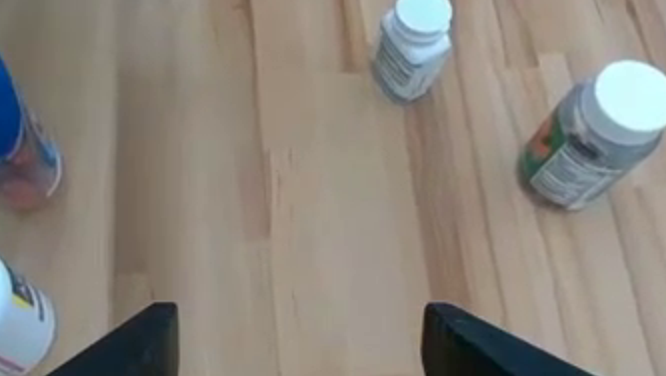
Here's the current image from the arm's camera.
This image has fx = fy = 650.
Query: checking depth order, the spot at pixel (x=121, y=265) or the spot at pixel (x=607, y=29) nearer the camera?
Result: The spot at pixel (x=121, y=265) is the nearer one.
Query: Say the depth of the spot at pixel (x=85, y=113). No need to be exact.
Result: The depth is 34 centimeters.
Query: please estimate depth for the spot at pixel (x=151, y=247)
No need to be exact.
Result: Roughly 47 centimeters.
